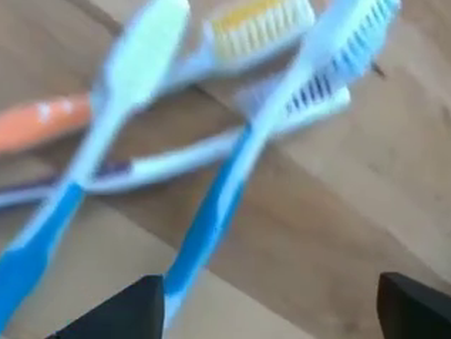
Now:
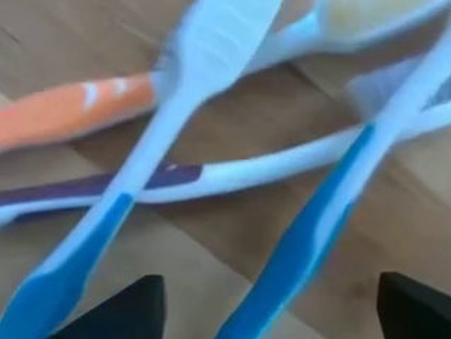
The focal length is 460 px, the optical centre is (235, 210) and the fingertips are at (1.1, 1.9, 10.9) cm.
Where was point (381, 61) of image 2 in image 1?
[256, 79]
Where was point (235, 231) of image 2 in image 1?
[162, 212]
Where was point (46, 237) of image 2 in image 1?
[15, 223]
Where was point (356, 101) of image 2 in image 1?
[241, 109]
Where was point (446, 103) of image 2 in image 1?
[302, 106]
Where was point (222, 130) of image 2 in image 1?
[145, 134]
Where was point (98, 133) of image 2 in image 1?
[50, 141]
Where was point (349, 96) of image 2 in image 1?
[236, 105]
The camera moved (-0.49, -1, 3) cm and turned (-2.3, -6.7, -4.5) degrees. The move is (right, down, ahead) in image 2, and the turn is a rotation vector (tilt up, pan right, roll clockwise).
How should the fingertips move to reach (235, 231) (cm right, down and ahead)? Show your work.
Same point in image 1: (162, 212)
Lens distortion: small
Corrected for the turn = (162, 212) rotated by (2.3, 6.7, 4.5) degrees = (217, 190)
Disparity in y = 190 - 231 = -41 px
Pixels from centre = 190 - 210 = -20 px
Depth = (focal length * move down - pixels from centre * move ahead) / disparity = (460 * (-1) - (-20) * 3) / (-41) = (-460 - (-60)) / (-41) = -400 / (-41) = 9.8 cm
Right of the camera = (x - centre x) * depth / focal length = (235 - 235) * 9.8 / 460 = 0.0 cm
Down from the camera = (y - centre y) * depth / focal length = (231 - 210) * 9.8 / 460 = 0.4 cm
From the fingertips = (right, down, depth) - fingertips = (0.0, 0.4, 9.8) - (1.1, 1.9, 10.9) = (-1.1, -1.5, -1.1) cm
Between the fingers? maybe
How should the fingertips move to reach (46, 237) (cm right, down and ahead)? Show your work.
Same point in image 1: (15, 223)
Lens distortion: small
Corrected for the turn = (15, 223) rotated by (2.3, 6.7, 4.5) degrees = (78, 190)
Disparity in y = 190 - 237 = -47 px
Pixels from centre = 190 - 210 = -20 px
Depth = (focal length * move down - pixels from centre * move ahead) / disparity = (460 * (-1) - (-20) * 3) / (-47) = (-460 - (-60)) / (-47) = -400 / (-47) = 8.5 cm
Right of the camera = (x - centre x) * depth / focal length = (46 - 235) * 8.5 / 460 = -3.5 cm
Down from the camera = (y - centre y) * depth / focal length = (237 - 210) * 8.5 / 460 = 0.5 cm
From the fingertips = (right, down, depth) - fingertips = (-3.5, 0.5, 8.5) - (1.1, 1.9, 10.9) = (-4.6, -1.4, -2.4) cm
Between the fingers? no
